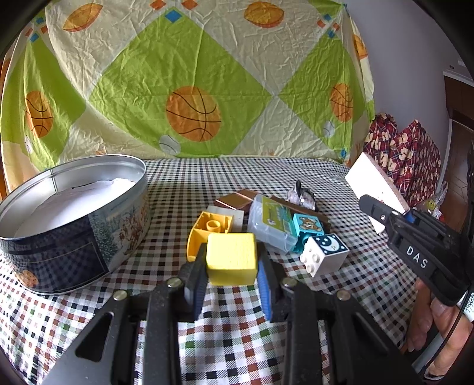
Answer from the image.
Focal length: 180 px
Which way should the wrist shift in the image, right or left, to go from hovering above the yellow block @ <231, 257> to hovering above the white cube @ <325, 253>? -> right
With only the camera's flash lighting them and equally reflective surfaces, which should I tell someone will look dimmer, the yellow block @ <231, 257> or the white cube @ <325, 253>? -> the white cube
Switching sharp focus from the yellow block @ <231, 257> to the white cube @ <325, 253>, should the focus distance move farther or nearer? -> farther
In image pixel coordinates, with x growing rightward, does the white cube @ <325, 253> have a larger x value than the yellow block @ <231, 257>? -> yes
